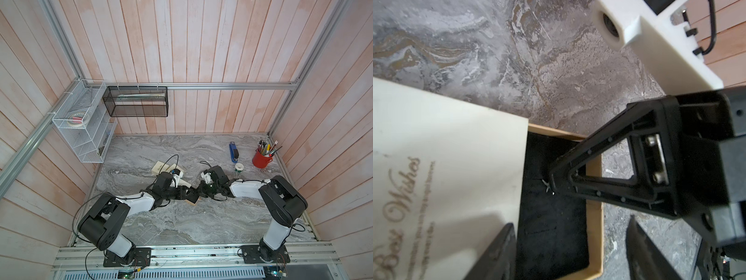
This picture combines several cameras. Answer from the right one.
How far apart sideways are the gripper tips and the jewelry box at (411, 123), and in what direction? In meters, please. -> My estimate is 0.063 m to the left.
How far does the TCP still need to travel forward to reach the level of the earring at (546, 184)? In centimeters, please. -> Around 3.7 cm forward.
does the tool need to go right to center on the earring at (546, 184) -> No.
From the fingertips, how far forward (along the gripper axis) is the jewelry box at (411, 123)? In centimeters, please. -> Approx. 0.8 cm.
